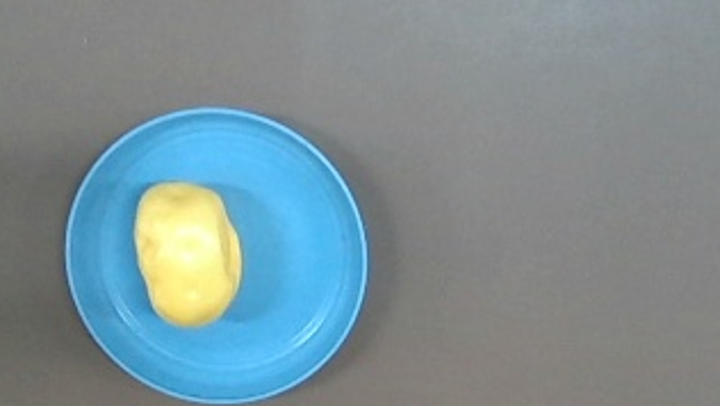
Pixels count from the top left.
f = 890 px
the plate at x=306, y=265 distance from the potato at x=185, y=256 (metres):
0.09
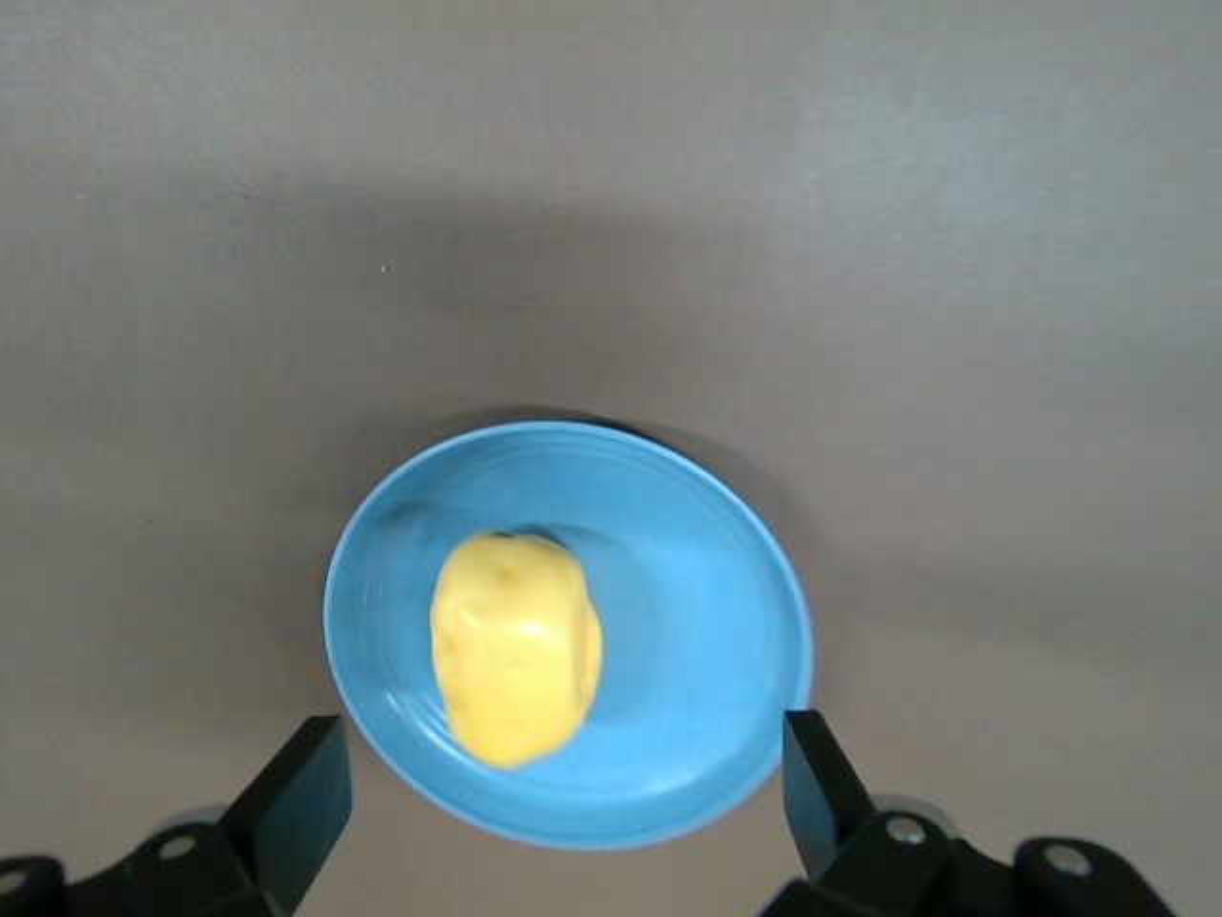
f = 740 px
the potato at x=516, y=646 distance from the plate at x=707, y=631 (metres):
0.09
